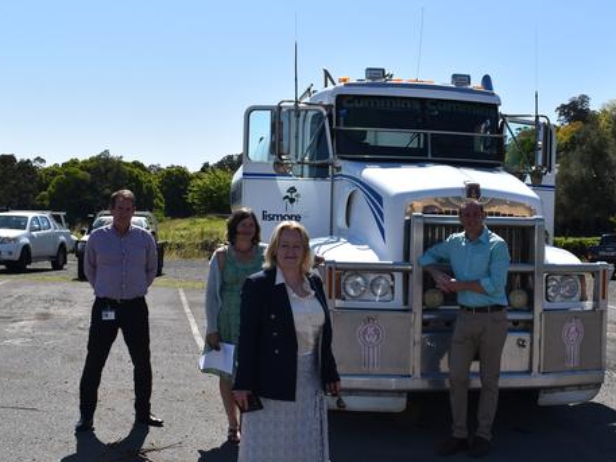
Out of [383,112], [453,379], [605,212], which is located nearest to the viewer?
[453,379]

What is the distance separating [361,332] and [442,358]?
0.70 m

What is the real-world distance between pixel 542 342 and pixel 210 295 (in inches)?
104

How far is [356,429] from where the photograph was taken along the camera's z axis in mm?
7594

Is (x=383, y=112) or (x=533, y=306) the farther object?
(x=383, y=112)

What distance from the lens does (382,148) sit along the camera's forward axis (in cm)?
920

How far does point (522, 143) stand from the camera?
9.80 metres

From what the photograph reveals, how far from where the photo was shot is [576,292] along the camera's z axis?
7.31m

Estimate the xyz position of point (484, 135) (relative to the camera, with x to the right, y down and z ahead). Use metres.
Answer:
(1.84, -1.00, 9.36)

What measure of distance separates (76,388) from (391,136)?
13.2ft

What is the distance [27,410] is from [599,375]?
15.9ft

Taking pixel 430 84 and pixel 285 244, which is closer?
pixel 285 244

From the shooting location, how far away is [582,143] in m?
60.0

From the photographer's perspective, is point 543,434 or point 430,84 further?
point 430,84

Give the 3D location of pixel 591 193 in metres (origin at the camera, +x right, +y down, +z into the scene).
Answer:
(18.66, -2.49, 58.87)

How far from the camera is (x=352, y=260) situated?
282 inches

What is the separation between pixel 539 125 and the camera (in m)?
9.77

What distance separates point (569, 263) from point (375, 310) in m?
1.79

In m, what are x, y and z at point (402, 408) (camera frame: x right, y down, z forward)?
(0.73, 1.38, 6.91)

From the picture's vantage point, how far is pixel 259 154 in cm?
1006

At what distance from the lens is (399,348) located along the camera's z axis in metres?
6.81

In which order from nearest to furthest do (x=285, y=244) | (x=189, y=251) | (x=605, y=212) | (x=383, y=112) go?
(x=285, y=244)
(x=383, y=112)
(x=189, y=251)
(x=605, y=212)

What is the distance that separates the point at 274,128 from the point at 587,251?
29.3 metres
